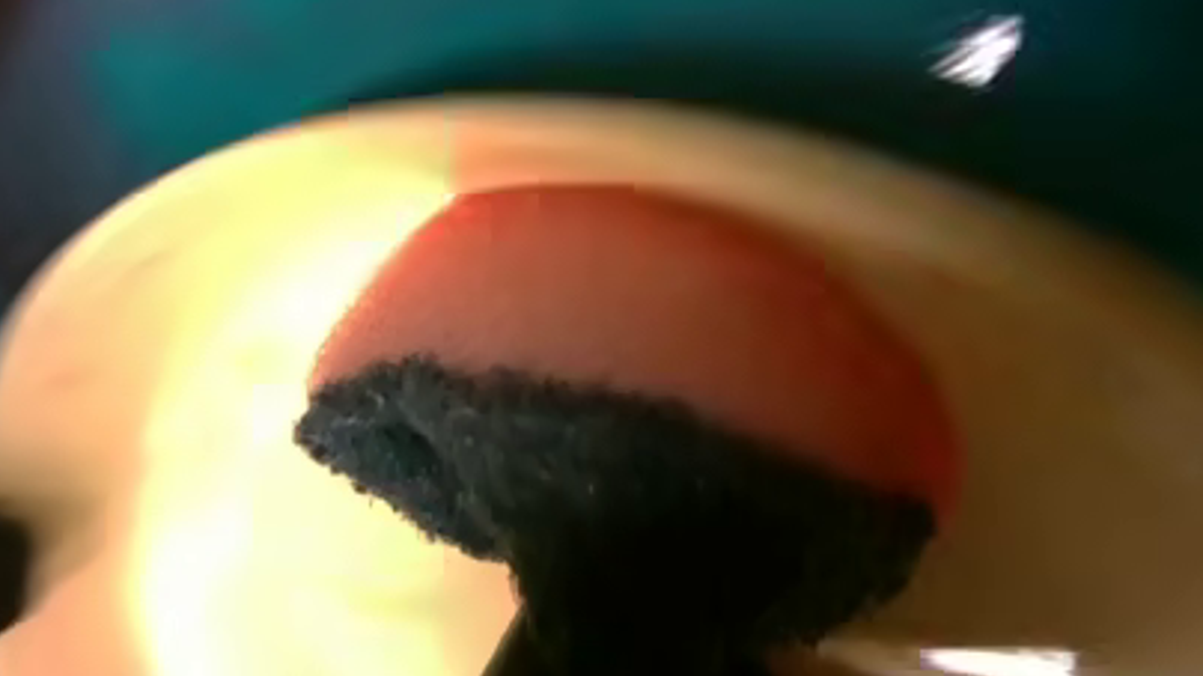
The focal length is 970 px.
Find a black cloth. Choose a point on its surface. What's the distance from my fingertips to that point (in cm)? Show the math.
Where the fingertips would meet: at (623, 604), depth ≈ 9.5 cm
Black cloth: at (608, 498), depth ≈ 6.6 cm
Ahead = object depth − fingertip depth = 6.6 − 9.5 = -2.9 cm
Right of the fingertips ≈ -0.1 cm
Down from the fingertips ≈ -1.8 cm
Total distance = √(ahead² + right² + down²) = √((-2.9)² + (-0.1)² + (-1.8)²) = 3.4 cm
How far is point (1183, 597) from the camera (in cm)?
8.0
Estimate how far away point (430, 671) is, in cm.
12.4
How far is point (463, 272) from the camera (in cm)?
7.4
